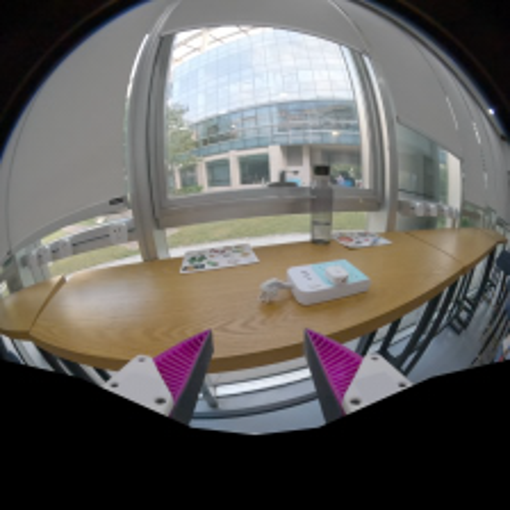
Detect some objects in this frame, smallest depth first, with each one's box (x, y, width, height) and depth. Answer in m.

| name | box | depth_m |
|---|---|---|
| white plug adapter | [326, 266, 22, 19] | 0.346 |
| white power strip | [287, 260, 84, 45] | 0.361 |
| clear bottle | [310, 166, 22, 78] | 0.555 |
| sticker sheet | [180, 244, 80, 29] | 0.574 |
| sticker sheet | [335, 232, 57, 16] | 0.642 |

